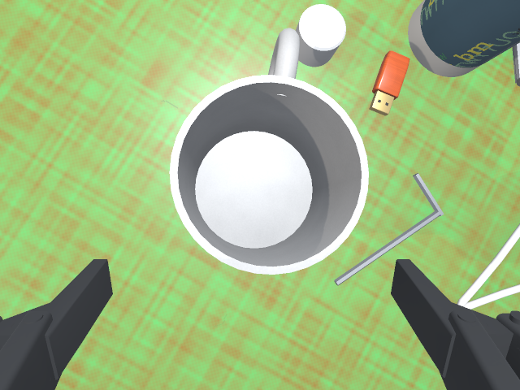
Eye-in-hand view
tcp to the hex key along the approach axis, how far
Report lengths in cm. 8.1 cm
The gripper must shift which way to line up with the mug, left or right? right
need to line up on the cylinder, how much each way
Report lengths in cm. 3.9 cm to the right and 9.5 cm up
